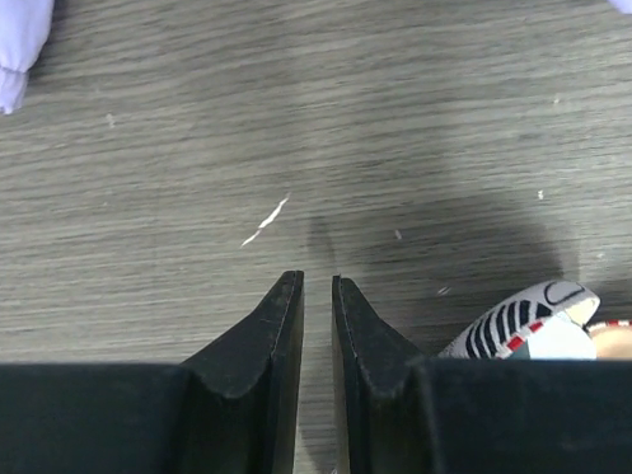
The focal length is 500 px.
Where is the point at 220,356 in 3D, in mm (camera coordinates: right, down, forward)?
(-16, 20, 83)

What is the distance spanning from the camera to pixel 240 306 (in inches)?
6.89

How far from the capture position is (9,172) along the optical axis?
0.533 feet

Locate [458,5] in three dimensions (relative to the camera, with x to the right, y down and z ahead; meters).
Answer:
(0.036, -0.058, 0.123)

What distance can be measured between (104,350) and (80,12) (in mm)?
121

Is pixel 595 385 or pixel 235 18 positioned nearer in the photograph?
pixel 595 385

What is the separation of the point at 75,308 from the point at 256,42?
0.119 m

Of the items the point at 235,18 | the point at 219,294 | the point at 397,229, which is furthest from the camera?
the point at 219,294

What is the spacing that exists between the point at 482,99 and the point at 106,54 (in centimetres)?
10.6

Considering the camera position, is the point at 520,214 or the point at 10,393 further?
the point at 520,214

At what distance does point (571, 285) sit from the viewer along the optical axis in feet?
0.463

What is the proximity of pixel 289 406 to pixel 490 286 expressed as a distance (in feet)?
0.263

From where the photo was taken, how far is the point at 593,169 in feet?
0.450

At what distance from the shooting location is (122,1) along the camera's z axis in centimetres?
13.4

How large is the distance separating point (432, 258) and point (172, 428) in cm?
12.9

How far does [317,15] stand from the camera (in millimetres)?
129

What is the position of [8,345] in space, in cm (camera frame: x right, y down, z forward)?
(-12.3, 4.3, 19.9)

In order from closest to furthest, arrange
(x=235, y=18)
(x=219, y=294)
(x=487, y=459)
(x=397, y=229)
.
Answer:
(x=487, y=459) < (x=235, y=18) < (x=397, y=229) < (x=219, y=294)

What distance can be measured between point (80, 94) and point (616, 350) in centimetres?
17.4

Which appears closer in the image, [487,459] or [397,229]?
[487,459]

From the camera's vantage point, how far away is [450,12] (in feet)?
0.407

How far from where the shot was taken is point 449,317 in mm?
166

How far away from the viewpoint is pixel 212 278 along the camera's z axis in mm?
171
